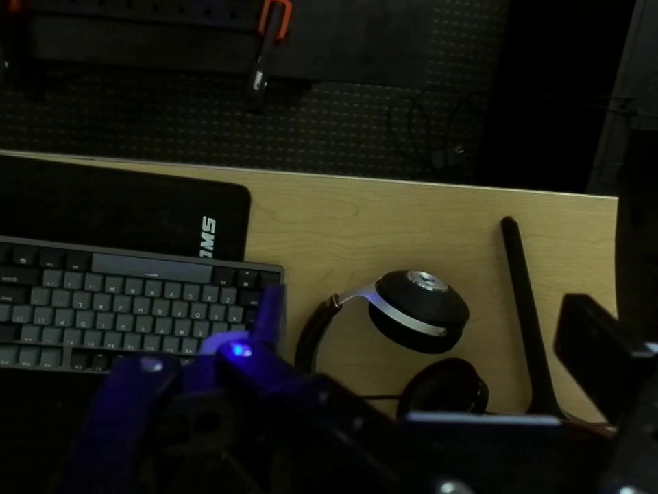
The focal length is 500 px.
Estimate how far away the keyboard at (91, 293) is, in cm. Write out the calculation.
Actual span ≈ 12.8 cm
Edge pixels: (86, 371), (95, 247)
Apparent span = sqrt((95 - 86)^2 + (371 - 247)^2) = 124 px
Depth = focal length * actual span / apparent span = 500 * 12.8 / 124 = 51.6 cm
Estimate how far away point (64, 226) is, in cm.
51.3
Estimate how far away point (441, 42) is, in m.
1.341
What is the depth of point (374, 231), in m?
0.578
